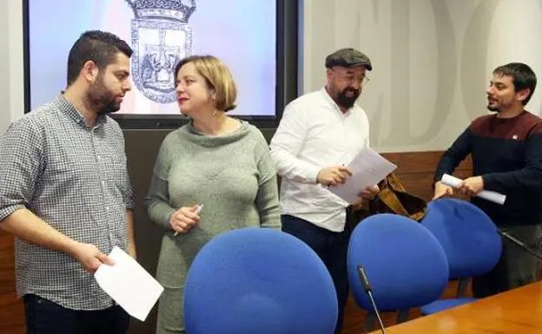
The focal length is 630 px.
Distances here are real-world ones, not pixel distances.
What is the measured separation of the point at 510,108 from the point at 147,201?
2.07m

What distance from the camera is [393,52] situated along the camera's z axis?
407 cm

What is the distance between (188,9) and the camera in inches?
123

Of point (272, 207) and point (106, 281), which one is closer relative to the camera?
point (106, 281)

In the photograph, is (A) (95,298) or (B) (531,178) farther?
(B) (531,178)

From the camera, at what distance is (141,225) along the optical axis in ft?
9.61

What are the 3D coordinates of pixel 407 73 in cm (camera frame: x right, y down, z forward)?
(90, -62, 417)

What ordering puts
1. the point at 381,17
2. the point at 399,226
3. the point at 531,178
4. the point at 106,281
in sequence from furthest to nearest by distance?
the point at 381,17 > the point at 531,178 > the point at 399,226 > the point at 106,281

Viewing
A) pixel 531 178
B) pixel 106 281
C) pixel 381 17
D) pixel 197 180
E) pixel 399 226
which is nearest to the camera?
pixel 106 281

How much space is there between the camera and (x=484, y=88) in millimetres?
4699

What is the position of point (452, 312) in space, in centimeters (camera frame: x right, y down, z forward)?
(58, 46, 201)

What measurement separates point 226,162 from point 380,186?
47.6 inches

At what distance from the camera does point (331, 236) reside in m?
3.01

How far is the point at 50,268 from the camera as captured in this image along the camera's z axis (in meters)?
1.83

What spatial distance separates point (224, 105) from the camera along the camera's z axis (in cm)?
219

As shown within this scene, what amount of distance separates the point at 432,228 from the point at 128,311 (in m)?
1.72

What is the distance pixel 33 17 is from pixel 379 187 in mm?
1732

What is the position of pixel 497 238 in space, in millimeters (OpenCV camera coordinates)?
(1080, 340, 3018)

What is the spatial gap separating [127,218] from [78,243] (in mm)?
347

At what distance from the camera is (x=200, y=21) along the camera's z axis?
3.17 metres

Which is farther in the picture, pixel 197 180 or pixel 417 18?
pixel 417 18

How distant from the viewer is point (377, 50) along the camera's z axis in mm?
3971

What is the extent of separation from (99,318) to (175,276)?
28cm
